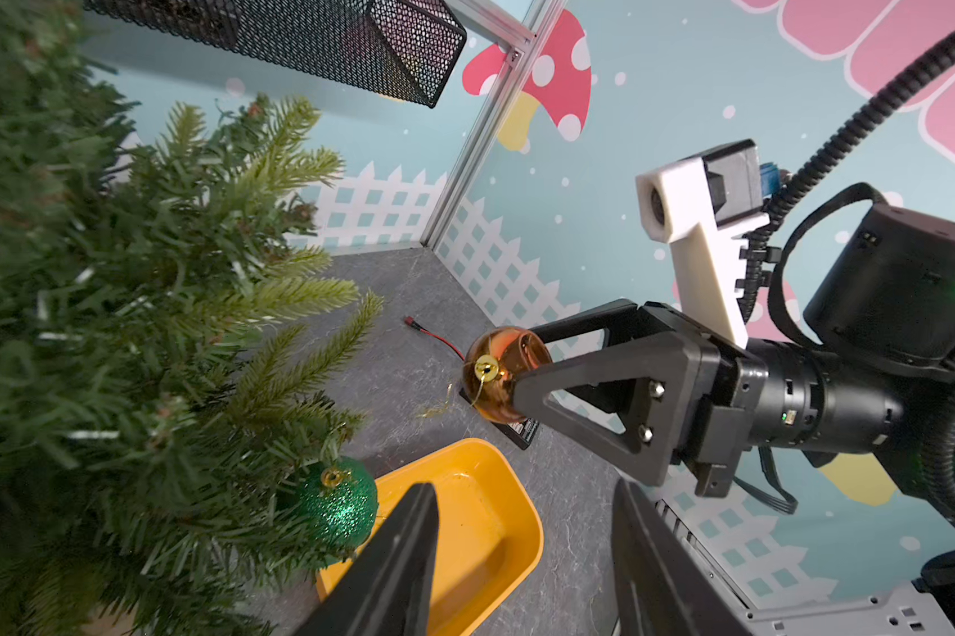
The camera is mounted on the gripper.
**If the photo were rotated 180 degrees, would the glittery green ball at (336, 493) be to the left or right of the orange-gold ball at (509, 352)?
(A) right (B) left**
A

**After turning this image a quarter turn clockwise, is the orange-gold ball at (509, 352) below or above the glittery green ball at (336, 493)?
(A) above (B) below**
B

